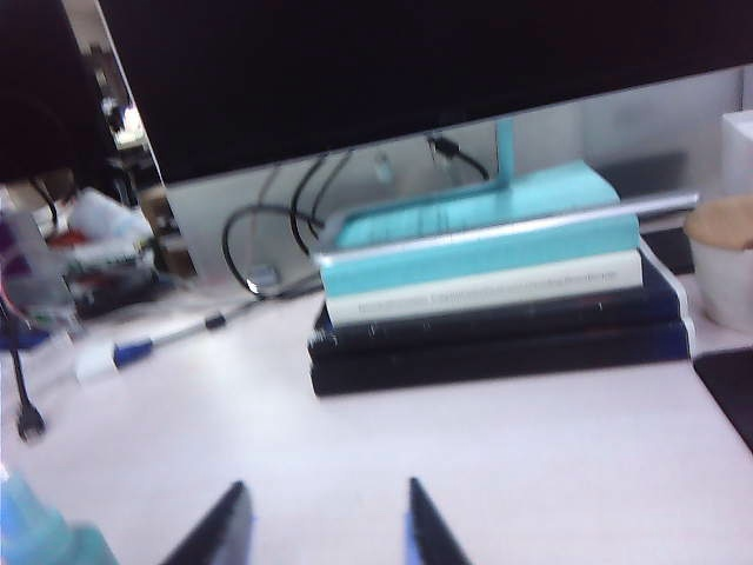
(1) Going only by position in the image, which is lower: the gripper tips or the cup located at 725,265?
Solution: In the image, the gripper tips appear lower than the cup located at 725,265.
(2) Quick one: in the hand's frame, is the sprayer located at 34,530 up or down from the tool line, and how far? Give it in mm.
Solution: Go 135 mm down.
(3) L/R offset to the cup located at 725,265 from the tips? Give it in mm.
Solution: Close to 247 mm to the right.
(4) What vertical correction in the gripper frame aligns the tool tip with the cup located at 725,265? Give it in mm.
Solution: The gripper should go 109 mm down.
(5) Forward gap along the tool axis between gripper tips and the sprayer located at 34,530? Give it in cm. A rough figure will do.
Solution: About 8 cm, forward only.
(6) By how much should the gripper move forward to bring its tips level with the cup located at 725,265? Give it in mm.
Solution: That'd be 275 mm.
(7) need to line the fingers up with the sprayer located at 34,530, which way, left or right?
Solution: Confirmed: left.
